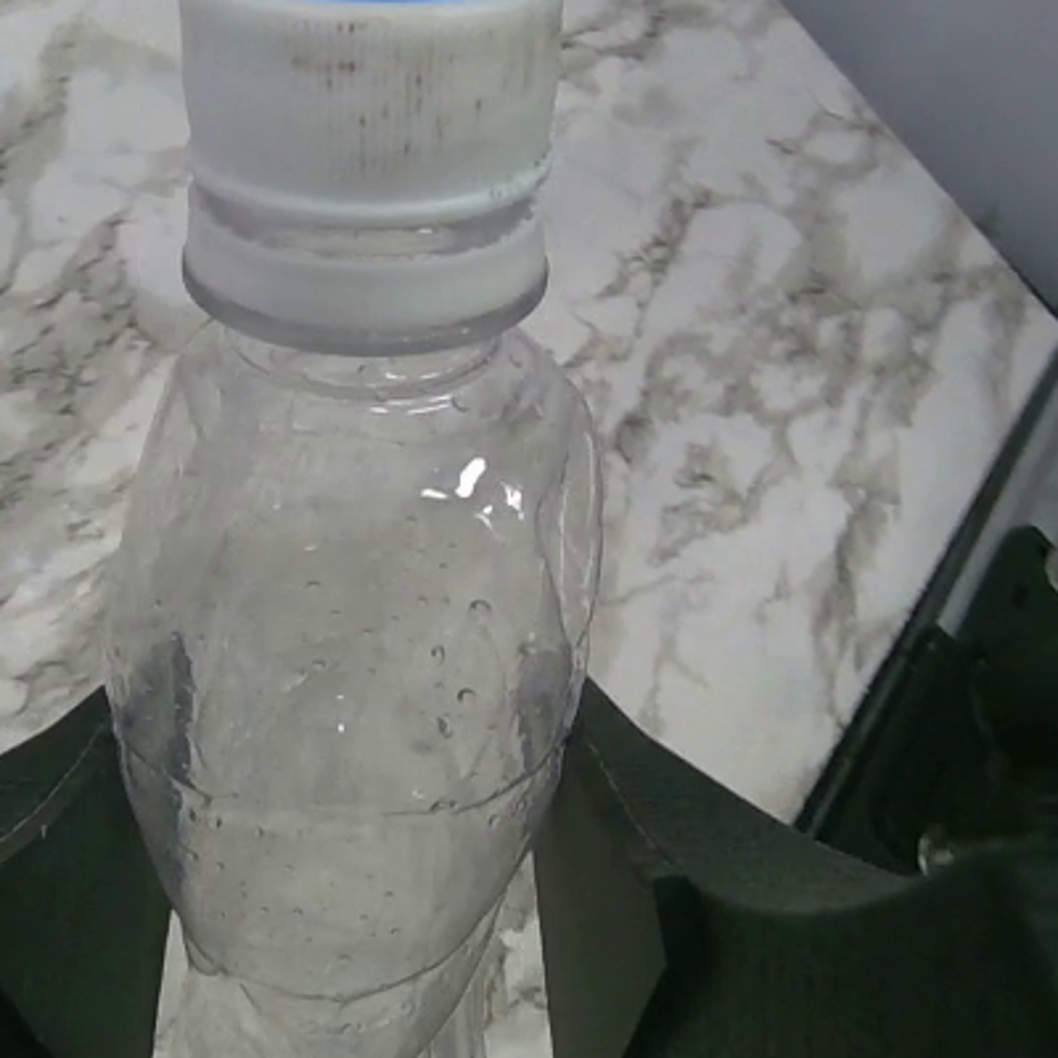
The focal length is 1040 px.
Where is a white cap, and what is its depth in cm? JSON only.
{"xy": [371, 70], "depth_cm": 7.1}
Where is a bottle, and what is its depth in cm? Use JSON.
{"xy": [353, 591], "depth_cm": 9.0}
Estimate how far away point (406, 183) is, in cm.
7.6
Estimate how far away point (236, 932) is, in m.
0.106
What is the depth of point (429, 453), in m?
0.090
